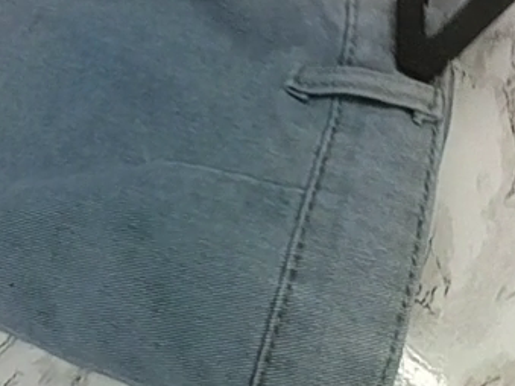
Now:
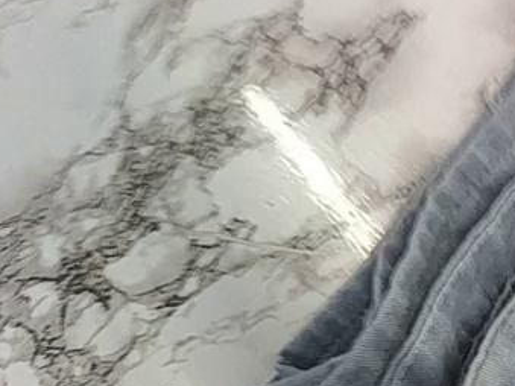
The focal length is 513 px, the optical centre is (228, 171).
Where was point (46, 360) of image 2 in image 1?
out of view
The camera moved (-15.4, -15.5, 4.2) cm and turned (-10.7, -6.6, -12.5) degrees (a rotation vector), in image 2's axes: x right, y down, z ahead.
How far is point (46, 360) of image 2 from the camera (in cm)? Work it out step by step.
Match in image 1: out of view, so can't triangulate
Depth ≈ 21.9 cm
